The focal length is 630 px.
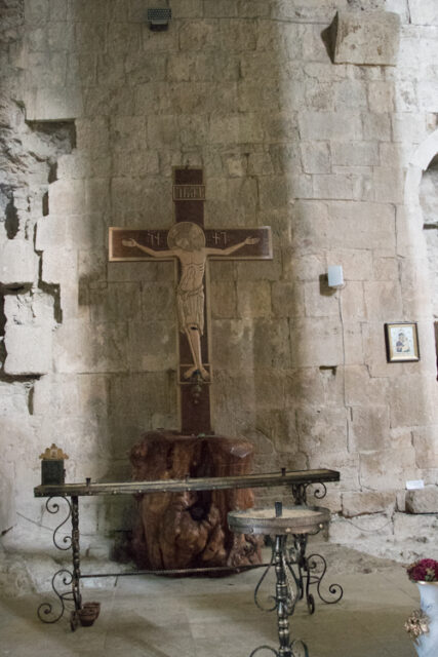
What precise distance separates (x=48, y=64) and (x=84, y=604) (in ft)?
13.3

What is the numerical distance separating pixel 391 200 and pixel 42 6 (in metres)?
3.27

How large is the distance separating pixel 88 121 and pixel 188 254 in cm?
137

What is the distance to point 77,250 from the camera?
485cm

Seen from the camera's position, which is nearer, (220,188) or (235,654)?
(235,654)

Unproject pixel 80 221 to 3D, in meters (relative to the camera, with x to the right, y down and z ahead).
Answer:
(-1.08, -0.84, 4.88)

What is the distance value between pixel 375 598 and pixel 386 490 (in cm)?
149

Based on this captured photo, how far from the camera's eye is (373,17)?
5223 millimetres

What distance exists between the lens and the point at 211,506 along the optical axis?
12.9 ft

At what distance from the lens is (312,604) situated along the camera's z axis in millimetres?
3279

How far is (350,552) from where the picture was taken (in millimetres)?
4383

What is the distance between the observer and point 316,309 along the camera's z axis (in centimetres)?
494

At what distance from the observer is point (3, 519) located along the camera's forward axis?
4.39 m

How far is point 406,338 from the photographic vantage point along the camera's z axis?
16.5 feet

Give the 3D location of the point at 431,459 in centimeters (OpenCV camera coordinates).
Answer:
(168, 104, 496)

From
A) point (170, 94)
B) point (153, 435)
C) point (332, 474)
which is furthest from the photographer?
point (170, 94)

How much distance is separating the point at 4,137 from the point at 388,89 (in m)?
3.21

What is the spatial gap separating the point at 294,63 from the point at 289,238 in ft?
4.97

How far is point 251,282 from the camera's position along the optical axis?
4906 mm

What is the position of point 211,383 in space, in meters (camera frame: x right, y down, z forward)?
(-0.05, 0.41, 4.71)

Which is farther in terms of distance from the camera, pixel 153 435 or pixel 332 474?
pixel 153 435

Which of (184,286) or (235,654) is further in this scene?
(184,286)

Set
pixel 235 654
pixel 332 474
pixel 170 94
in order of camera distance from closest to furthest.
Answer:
pixel 235 654 → pixel 332 474 → pixel 170 94
